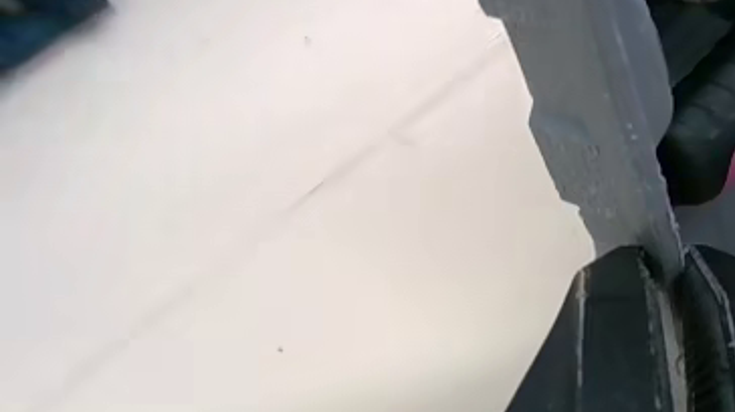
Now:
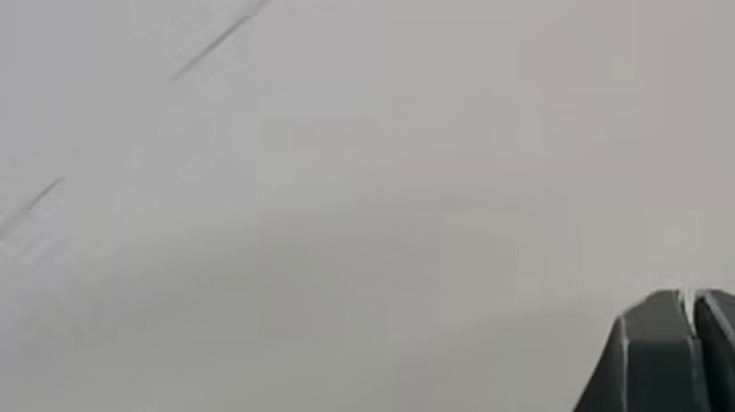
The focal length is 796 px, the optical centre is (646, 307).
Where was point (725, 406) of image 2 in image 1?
on the gripper
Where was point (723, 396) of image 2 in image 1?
on the gripper
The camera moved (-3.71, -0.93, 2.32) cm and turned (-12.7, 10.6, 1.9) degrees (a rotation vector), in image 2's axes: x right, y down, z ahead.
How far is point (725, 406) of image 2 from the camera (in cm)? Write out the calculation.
In image 1: it moves with the camera, so can't triangulate
Depth by eye: about 6.9 cm
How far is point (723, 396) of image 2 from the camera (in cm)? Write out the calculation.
In image 1: it moves with the camera, so can't triangulate
Depth by eye: about 7.0 cm
